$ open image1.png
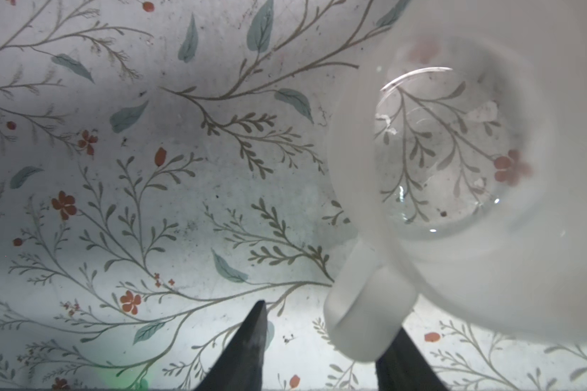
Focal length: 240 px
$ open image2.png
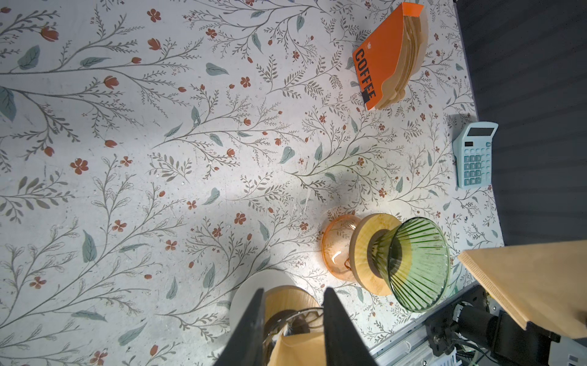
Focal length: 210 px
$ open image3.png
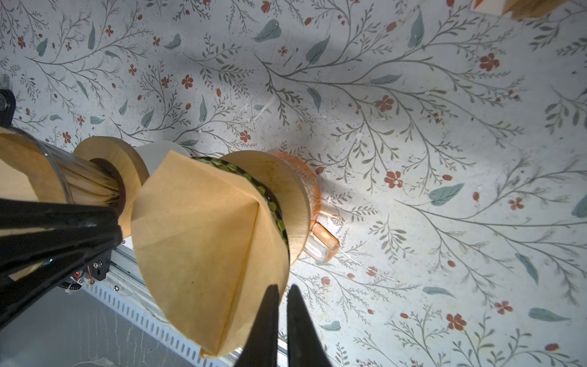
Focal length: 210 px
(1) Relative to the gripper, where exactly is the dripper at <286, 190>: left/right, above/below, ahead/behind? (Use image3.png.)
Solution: Right: 0.4cm, up: 1.1cm, forward: 7.2cm
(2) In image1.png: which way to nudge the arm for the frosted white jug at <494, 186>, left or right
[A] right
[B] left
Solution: [A]
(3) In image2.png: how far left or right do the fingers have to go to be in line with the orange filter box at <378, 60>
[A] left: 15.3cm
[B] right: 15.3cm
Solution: [B]
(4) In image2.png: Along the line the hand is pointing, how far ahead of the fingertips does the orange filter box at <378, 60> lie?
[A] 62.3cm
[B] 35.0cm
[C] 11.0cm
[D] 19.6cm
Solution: [B]
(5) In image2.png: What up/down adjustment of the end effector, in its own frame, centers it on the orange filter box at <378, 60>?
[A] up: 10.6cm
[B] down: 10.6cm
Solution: [A]
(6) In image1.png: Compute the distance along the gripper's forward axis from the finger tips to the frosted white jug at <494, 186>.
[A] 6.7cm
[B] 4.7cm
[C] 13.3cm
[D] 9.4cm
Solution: [B]
